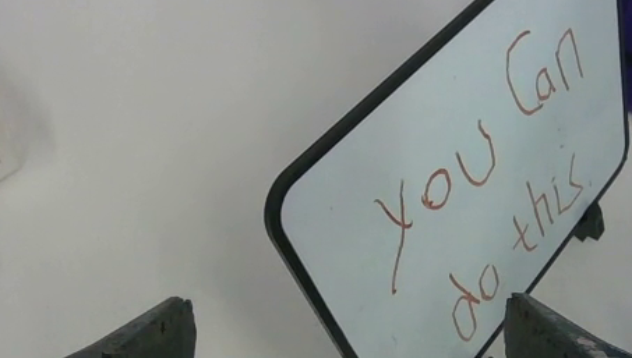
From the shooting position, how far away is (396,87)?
275mm

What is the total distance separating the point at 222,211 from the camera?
1.466ft

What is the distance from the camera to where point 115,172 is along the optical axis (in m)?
0.456

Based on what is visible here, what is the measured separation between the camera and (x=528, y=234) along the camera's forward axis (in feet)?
1.269

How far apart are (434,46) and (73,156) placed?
295mm

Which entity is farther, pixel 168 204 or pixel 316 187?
pixel 168 204

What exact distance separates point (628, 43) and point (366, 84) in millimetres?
247

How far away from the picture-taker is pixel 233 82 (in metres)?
0.511

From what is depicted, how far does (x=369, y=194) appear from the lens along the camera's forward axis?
10.97 inches

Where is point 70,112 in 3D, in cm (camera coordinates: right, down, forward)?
(-18.7, -5.0, 48.0)

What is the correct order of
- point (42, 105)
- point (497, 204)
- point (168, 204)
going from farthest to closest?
point (42, 105) → point (168, 204) → point (497, 204)

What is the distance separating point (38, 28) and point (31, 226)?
0.604 ft

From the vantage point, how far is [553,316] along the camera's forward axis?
4.51 inches

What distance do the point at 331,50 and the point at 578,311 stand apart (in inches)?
11.74

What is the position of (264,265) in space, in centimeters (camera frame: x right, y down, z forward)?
(-3.6, 6.2, 42.7)

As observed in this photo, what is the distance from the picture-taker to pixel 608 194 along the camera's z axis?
19.20 inches

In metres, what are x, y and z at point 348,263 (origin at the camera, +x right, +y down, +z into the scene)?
(0.015, 0.040, 0.279)

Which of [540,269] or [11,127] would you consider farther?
[11,127]

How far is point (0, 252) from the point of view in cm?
41.5

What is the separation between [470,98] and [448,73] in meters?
0.024

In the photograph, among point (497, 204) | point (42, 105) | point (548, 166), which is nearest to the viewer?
point (497, 204)

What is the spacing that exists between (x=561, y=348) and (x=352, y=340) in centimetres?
20.1

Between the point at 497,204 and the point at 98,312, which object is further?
the point at 98,312
